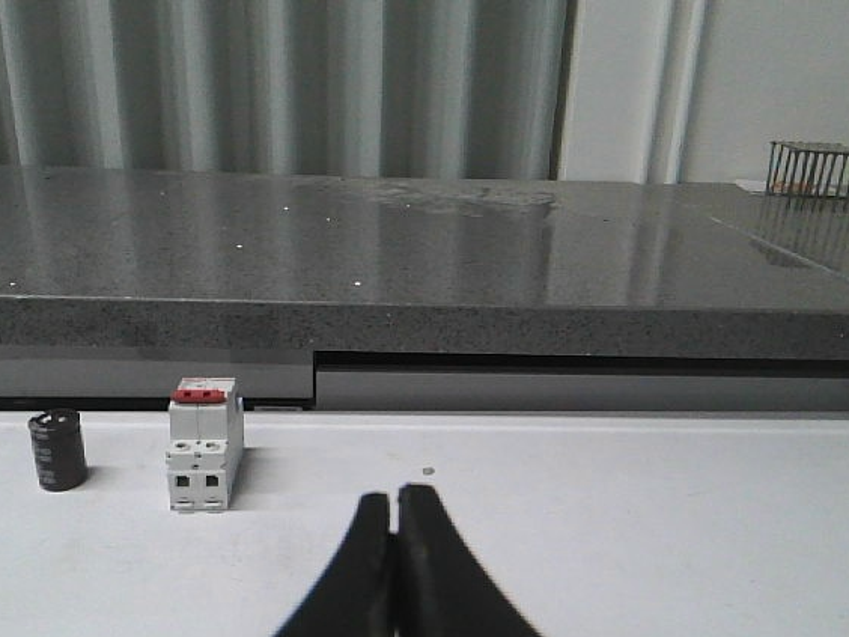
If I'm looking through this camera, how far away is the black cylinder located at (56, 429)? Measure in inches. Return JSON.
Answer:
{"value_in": 18.4}
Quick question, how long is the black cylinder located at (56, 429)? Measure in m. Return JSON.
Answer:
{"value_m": 0.052}
